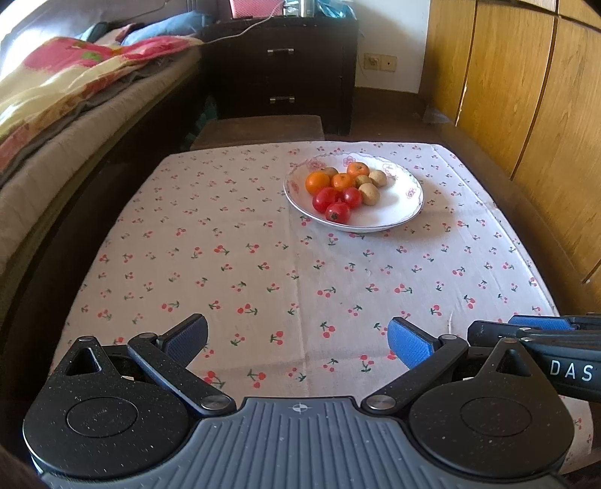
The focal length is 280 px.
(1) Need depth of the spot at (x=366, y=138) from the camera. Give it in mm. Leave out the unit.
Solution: 1092
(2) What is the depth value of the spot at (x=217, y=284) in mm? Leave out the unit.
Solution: 290
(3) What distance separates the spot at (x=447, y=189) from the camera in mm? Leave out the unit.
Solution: 410
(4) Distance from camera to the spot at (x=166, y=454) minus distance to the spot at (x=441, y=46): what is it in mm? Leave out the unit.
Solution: -881
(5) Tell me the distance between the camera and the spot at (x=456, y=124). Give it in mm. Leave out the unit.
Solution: 988
